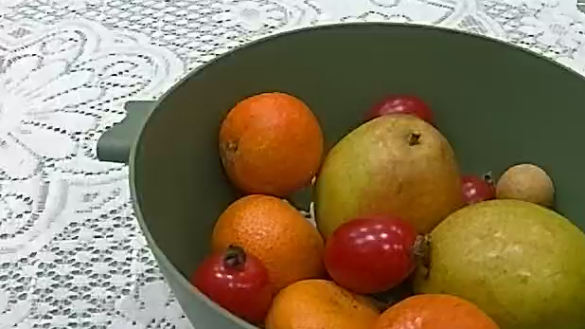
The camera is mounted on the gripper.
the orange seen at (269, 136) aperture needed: 0.042 m
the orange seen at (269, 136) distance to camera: 0.279 m
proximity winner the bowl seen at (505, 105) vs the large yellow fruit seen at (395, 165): the large yellow fruit
